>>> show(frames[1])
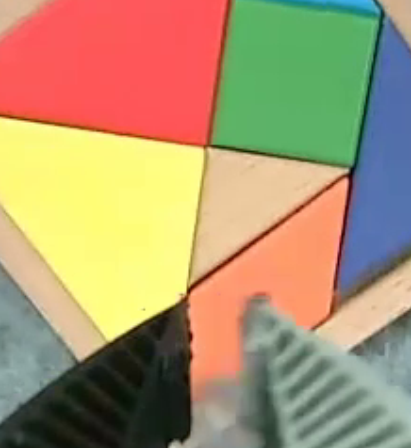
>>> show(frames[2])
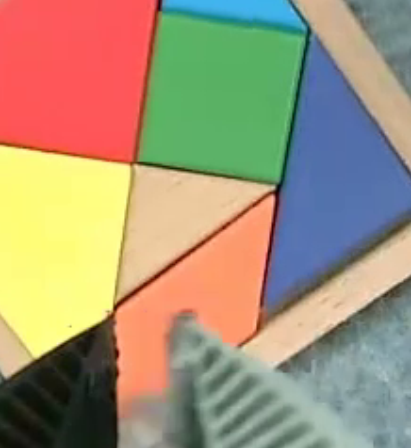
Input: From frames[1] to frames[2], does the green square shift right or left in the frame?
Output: left
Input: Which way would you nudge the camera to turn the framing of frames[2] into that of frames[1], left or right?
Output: left
